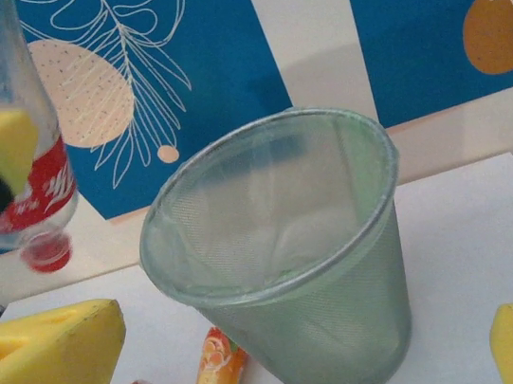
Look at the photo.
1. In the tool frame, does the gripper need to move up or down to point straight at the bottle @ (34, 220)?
Down
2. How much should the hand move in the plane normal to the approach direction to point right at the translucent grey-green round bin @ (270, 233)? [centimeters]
4.9 centimeters left; 22.8 centimeters down
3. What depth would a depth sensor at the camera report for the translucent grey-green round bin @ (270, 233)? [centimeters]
About 53.4 centimeters
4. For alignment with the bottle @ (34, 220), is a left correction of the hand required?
Yes
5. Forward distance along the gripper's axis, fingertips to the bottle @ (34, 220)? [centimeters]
About 10.8 centimeters
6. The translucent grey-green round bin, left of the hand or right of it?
Left
